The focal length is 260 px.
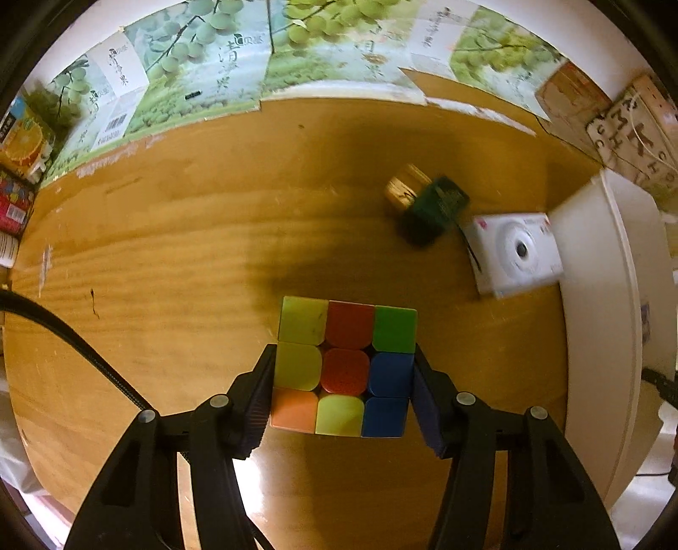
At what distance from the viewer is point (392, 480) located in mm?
139

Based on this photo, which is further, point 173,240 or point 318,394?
point 173,240

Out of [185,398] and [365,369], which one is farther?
[185,398]

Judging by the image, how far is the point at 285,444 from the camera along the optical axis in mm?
139

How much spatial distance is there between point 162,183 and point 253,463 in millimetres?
214

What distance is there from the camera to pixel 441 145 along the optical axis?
0.614 ft

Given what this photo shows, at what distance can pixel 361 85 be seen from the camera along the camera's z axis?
0.19m

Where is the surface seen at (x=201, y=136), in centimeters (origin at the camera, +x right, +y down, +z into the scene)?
(-11.4, -12.2, 16.9)

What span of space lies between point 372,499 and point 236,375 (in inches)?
5.08

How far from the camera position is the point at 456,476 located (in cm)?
4.4

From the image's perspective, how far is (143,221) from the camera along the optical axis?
0.15m

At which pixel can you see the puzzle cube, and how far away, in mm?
[344, 367], 94 mm

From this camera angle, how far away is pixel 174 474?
0.173 feet

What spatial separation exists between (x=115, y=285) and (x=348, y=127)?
220mm

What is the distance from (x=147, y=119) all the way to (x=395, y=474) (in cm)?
37.8

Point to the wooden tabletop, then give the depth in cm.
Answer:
(178, 262), 15.1 cm

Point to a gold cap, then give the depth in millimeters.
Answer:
[405, 189], 141 millimeters

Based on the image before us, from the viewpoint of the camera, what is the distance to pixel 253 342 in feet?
0.48

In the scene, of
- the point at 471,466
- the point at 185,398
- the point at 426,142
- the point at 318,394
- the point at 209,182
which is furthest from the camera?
the point at 426,142

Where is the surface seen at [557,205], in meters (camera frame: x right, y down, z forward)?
(0.230, -0.082, 0.194)
